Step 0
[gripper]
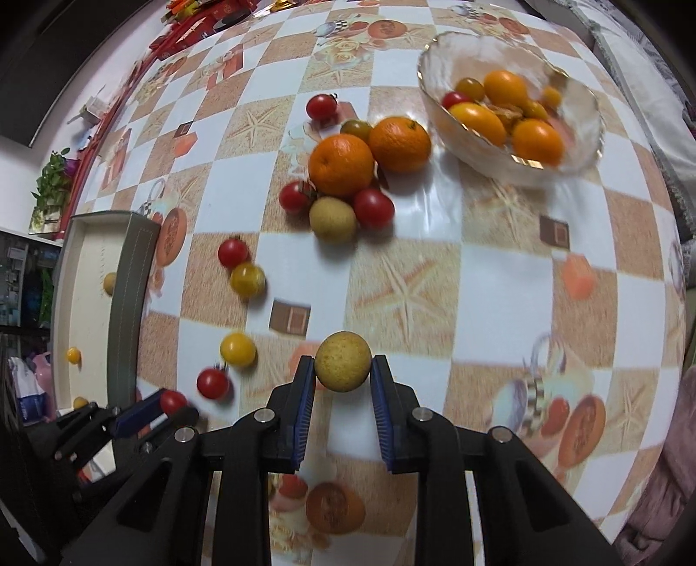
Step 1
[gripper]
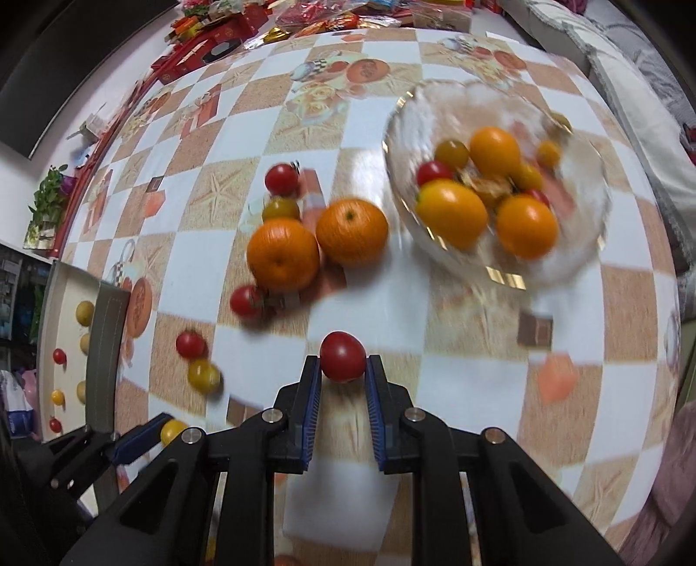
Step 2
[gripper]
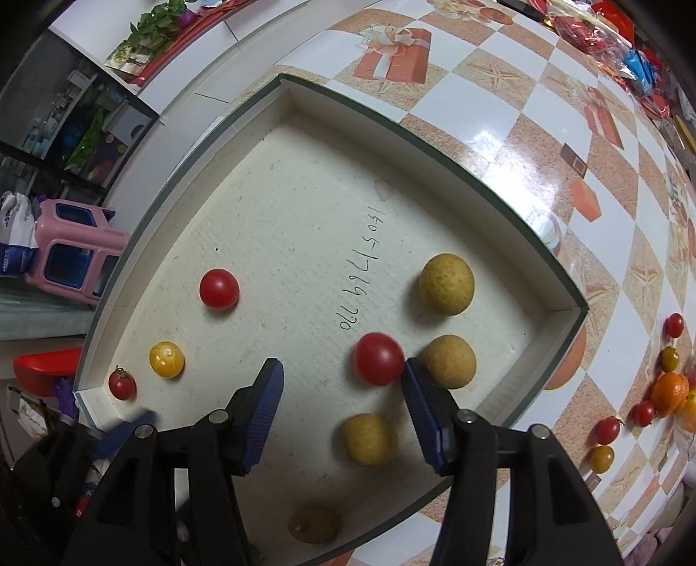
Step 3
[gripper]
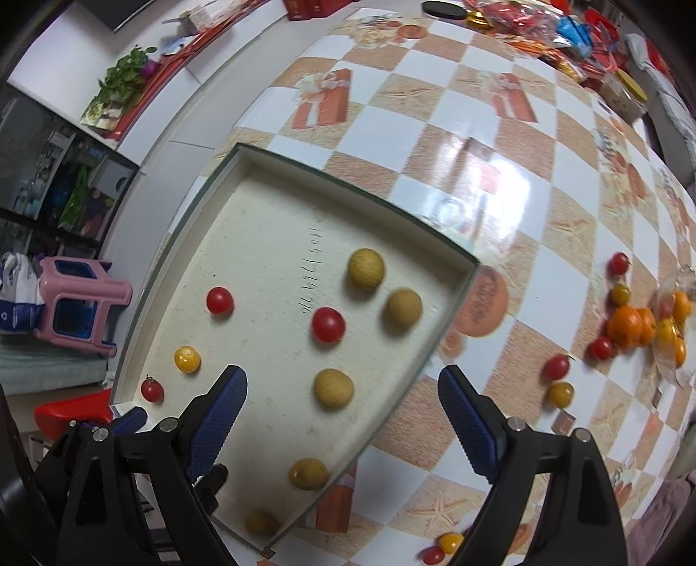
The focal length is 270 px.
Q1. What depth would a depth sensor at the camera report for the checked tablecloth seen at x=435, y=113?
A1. 19.6 cm.

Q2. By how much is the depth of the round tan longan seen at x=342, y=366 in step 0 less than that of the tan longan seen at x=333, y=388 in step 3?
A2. 5.0 cm.

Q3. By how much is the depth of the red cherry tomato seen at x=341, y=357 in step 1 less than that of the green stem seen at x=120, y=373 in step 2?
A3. 2.4 cm.

